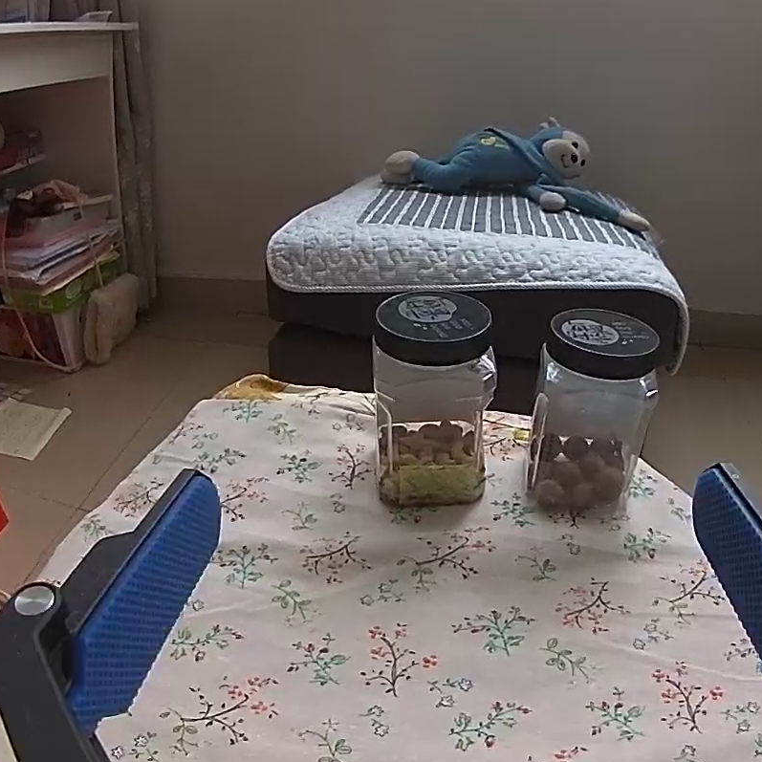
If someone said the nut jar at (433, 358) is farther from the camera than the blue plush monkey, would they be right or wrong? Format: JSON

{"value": "wrong"}

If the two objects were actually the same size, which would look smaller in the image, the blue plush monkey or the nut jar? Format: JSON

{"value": "the blue plush monkey"}

